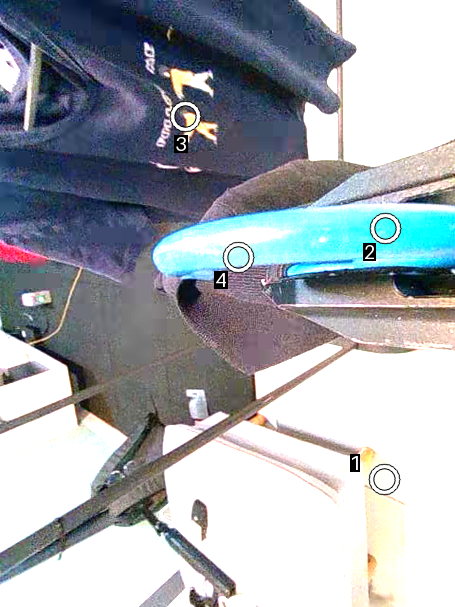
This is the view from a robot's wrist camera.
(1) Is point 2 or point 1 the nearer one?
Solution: point 2
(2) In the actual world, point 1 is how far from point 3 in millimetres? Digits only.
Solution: 1032
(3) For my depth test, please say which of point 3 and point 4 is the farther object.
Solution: point 3
